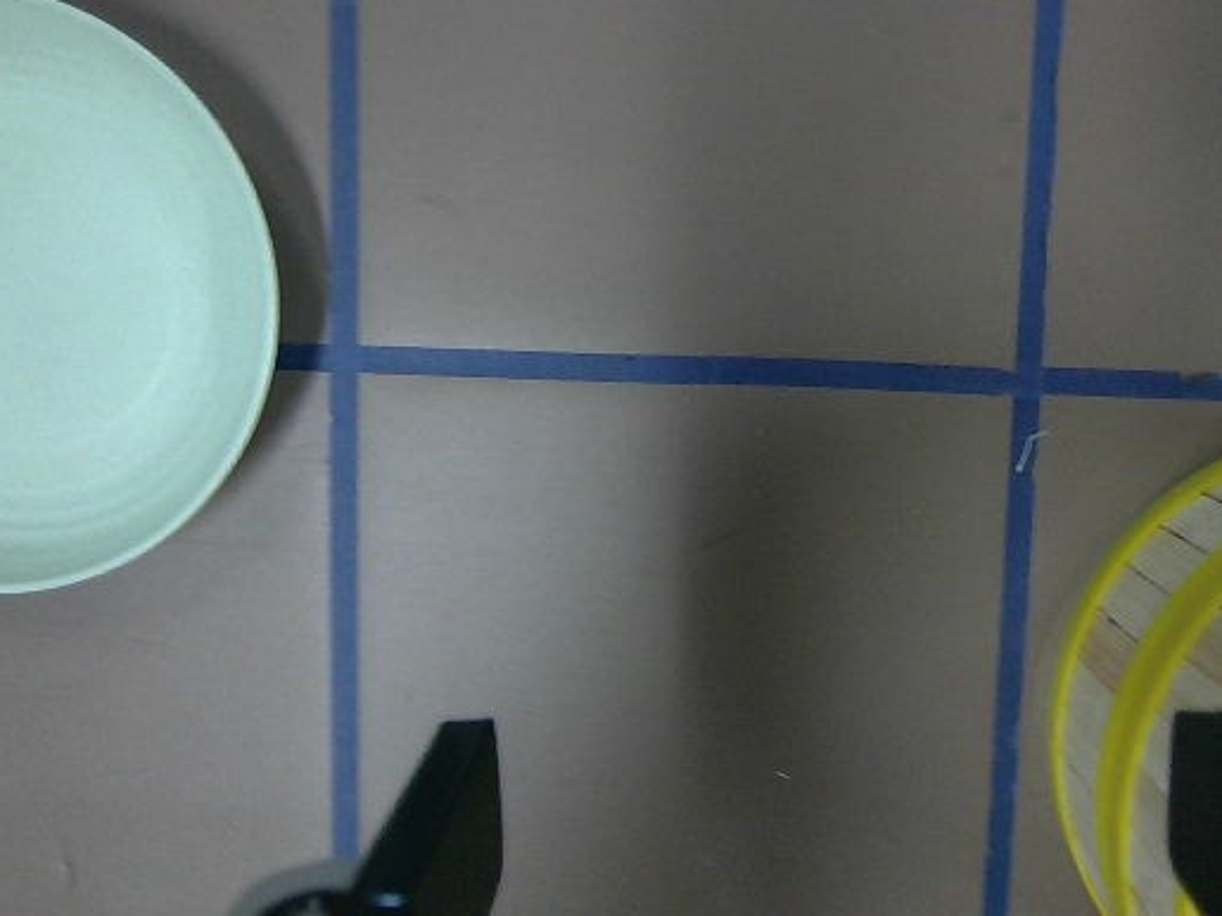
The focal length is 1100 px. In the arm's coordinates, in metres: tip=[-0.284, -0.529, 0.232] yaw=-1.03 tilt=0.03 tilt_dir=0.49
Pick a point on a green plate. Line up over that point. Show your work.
Green plate: pixel (126, 276)
Going straight down, the gripper lands at: (776, 461)
Error right in the image: about -0.227 m
Error up in the image: about 0.069 m
Image right, in the arm's axes = (cos(yaw), sin(yaw)) = (cos(-1.03), sin(-1.03)) = (0.515, -0.857)
Image up, in the arm's axes = (-sin(yaw), cos(yaw)) = (0.857, 0.515)
Move = error right * image right + error up * image up = -0.227 * (0.515, -0.857) + 0.069 * (0.857, 0.515) = (-0.058, 0.230) m
Target = tip + move = (-0.284, -0.529) + (-0.058, 0.230) = (-0.342, -0.299) m
Length of the move = sqrt((-0.058)^2 + 0.230^2) = 0.237 m
Already lined up (within 0.02 m)? 0.237 >= 0.02, so no
